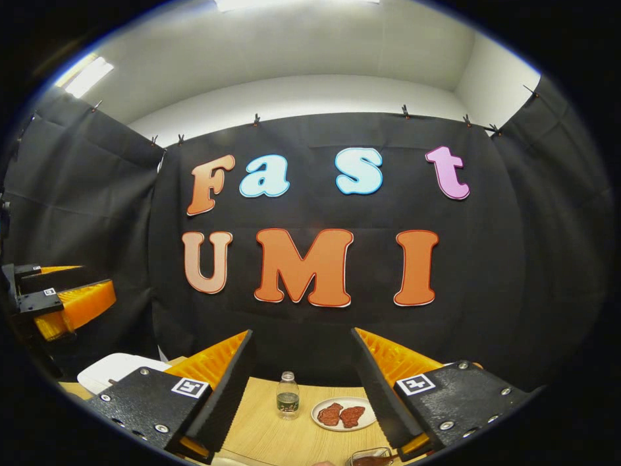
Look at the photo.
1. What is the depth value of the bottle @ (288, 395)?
0.377 m.
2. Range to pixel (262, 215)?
0.856 m.
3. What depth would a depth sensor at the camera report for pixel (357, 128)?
0.893 m.
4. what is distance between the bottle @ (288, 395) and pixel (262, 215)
0.742 m.
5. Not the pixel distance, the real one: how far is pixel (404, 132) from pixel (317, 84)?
0.834 m.
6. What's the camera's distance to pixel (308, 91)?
1.119 m.
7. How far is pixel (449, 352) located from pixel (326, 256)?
0.724 m.
